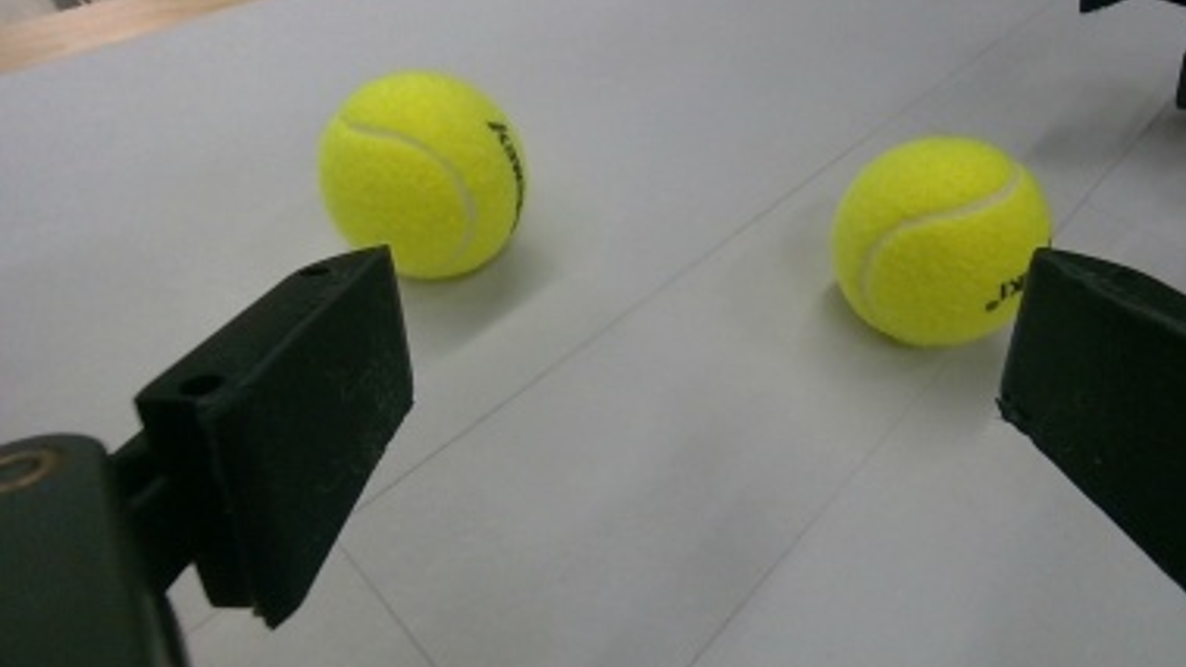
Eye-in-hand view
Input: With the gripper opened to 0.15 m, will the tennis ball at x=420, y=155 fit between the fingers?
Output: yes
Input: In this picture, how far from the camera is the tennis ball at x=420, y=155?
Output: About 0.199 m.
